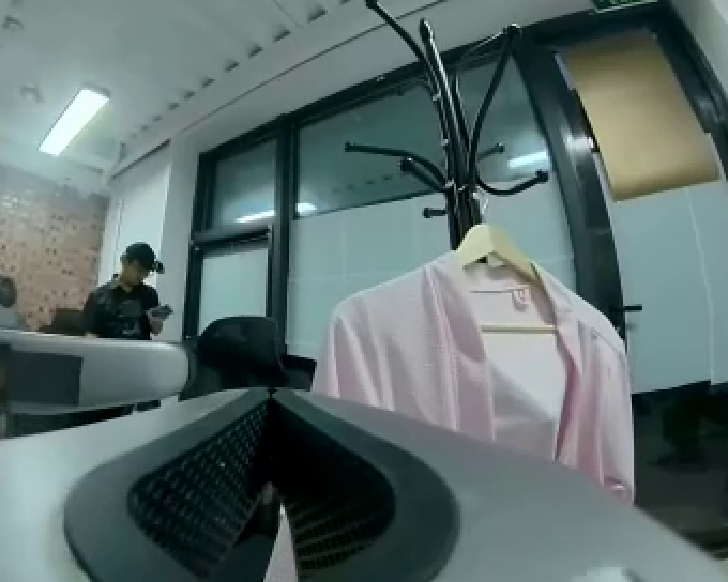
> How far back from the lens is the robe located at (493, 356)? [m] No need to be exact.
0.38
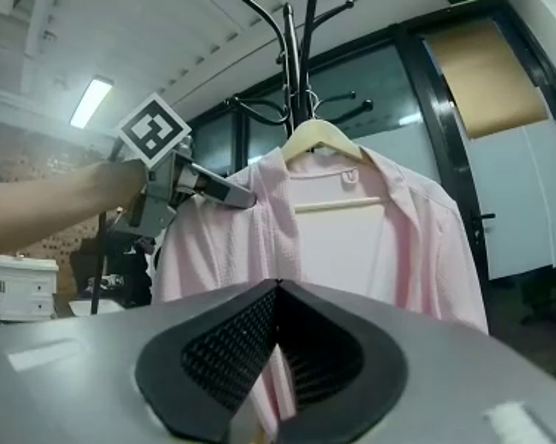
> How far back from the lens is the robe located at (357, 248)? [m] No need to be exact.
0.29
